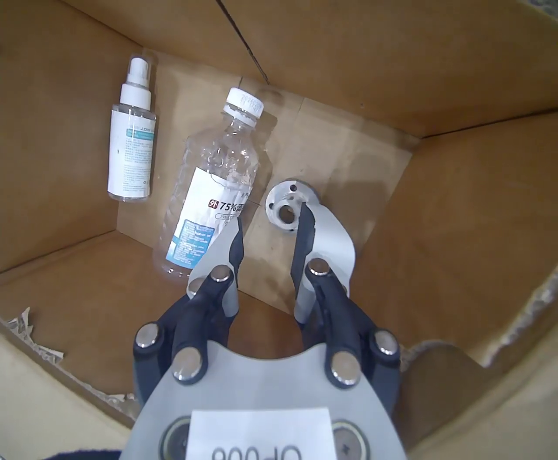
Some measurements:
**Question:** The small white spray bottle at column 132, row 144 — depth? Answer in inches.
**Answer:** 8.2 inches

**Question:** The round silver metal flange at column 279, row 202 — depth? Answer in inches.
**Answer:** 7.5 inches

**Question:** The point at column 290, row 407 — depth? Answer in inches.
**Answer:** 2.0 inches

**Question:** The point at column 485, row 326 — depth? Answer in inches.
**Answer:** 2.4 inches

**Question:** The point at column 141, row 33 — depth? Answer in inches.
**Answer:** 6.4 inches

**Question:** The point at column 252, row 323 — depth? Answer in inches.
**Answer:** 8.8 inches

